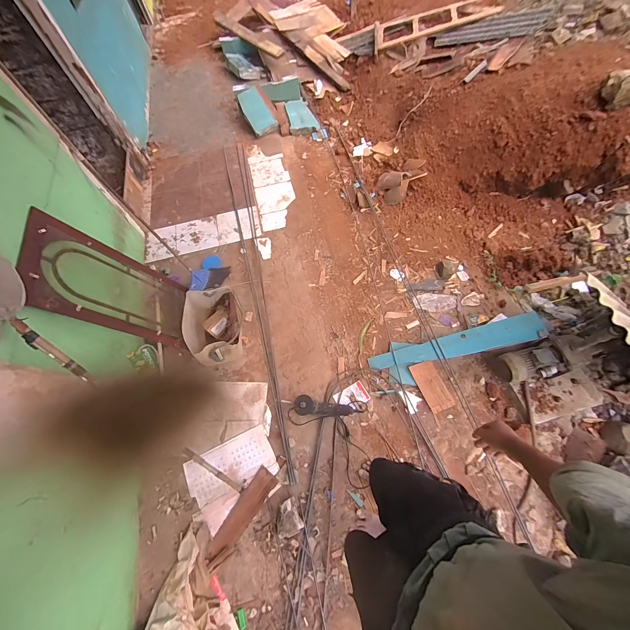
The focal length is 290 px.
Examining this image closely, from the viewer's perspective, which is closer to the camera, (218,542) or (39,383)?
(39,383)

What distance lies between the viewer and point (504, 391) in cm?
146.7

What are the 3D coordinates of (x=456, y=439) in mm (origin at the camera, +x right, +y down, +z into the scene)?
(683, 603, 1394)

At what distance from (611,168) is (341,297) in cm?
179.8

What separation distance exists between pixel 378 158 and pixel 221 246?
1410 millimetres

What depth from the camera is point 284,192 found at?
2.22 metres

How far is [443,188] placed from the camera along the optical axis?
2.05 meters

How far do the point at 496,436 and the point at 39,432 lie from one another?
4.329 ft

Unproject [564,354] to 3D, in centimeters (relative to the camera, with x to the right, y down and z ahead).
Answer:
(115.2, 18.3, 133.5)

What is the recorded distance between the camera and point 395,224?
202.5 cm

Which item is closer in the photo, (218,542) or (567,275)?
(218,542)

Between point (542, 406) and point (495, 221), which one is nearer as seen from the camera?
point (542, 406)

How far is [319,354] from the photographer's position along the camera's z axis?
5.347ft

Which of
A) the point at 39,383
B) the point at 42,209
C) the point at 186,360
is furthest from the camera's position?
the point at 186,360

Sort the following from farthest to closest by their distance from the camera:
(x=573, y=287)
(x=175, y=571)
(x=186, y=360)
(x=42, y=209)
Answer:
(x=573, y=287) → (x=186, y=360) → (x=42, y=209) → (x=175, y=571)

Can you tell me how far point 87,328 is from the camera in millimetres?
1247

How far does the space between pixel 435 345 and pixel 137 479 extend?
1.54m

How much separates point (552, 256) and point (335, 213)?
1.43 meters

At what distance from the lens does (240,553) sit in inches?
47.54

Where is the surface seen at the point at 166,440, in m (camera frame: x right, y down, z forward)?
(-0.714, 0.604, 1.393)

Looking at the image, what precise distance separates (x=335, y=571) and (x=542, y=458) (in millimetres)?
1062

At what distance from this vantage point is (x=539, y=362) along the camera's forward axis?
52.27 inches

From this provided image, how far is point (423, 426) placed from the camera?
143.2cm
